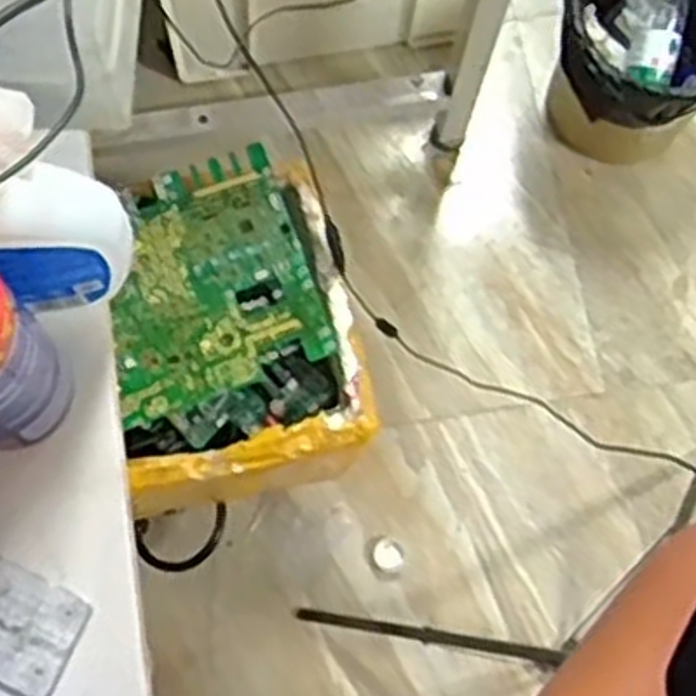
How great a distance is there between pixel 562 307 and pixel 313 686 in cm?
63.3

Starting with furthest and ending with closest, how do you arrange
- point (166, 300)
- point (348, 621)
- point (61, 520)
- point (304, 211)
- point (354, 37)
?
point (354, 37) → point (348, 621) → point (304, 211) → point (166, 300) → point (61, 520)

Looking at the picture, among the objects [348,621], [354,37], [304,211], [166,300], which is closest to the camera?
[166,300]

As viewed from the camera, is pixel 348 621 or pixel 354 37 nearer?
pixel 348 621

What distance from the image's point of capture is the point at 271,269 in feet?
3.92

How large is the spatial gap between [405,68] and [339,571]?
0.77m

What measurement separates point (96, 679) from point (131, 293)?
65.8cm

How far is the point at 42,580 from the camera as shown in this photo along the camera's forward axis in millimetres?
558

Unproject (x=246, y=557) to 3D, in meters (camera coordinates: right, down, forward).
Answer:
(-0.137, 0.282, 1.512)

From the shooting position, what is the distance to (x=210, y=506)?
1.47 m

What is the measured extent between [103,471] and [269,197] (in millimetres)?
680

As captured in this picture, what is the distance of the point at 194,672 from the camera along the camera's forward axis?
1487 millimetres

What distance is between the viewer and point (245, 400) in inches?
50.07

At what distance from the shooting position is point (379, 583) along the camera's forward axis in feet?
4.96

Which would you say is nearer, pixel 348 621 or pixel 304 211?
pixel 304 211

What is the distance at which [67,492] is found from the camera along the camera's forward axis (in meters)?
0.57

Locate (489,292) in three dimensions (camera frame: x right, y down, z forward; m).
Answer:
(0.203, -0.081, 1.618)

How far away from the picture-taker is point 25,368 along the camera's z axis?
0.51 m

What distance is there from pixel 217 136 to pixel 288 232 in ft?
1.14

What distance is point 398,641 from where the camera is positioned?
1.49m

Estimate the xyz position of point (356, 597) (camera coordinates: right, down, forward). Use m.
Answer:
(0.011, 0.331, 1.502)
